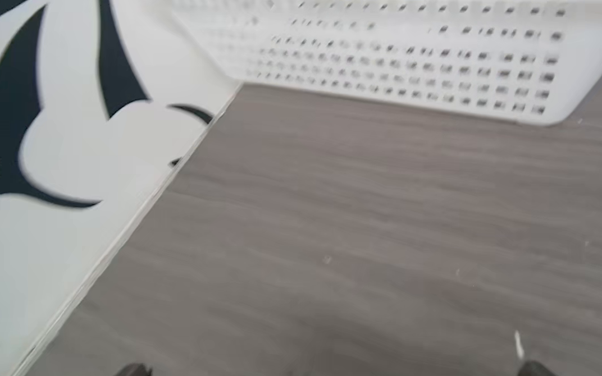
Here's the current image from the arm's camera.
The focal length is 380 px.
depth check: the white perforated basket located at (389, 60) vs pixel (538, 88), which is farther The white perforated basket located at (389, 60) is the more distant one.
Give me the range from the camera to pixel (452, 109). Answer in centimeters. 25.7 cm or so.
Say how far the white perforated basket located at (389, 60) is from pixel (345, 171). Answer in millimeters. About 75 mm apart.
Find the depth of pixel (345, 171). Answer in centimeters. The depth is 26.1 cm.
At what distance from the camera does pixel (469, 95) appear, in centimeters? 23.7 cm.
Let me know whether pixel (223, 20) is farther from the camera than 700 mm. No.
